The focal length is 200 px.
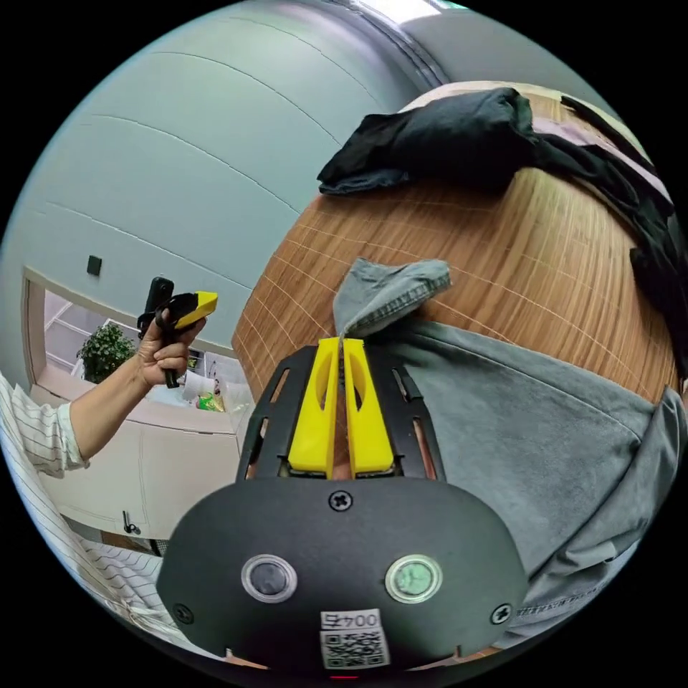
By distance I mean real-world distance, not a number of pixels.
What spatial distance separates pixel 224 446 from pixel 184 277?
168.8cm

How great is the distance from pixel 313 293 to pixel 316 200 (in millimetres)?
408

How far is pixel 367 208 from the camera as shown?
0.408 metres

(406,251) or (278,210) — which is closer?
(406,251)

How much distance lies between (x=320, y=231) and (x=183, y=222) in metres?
0.968

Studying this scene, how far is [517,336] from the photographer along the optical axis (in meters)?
0.177

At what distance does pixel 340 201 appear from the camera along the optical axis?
488 mm

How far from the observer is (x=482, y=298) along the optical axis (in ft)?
0.699

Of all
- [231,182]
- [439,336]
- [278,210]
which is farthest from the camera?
[278,210]

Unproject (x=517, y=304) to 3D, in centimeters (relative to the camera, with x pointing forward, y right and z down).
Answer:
(18.2, 21.0, -5.3)

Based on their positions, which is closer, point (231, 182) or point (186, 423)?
point (231, 182)

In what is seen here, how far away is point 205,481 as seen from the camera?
4.284ft

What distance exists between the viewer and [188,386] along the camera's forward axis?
2177 millimetres

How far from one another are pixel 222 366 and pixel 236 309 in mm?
1928

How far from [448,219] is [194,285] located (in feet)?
4.419

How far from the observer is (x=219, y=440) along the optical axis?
1.776 m

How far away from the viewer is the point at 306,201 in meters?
1.118

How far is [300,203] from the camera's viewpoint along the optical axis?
111.3 cm

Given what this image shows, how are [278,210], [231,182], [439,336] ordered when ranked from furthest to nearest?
1. [278,210]
2. [231,182]
3. [439,336]

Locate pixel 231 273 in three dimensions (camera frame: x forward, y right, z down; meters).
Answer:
(1.126, -0.708, -0.486)

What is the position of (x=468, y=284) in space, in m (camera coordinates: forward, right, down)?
(0.229, 0.169, -0.087)

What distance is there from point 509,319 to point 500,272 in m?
0.066

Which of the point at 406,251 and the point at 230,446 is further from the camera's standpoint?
the point at 230,446
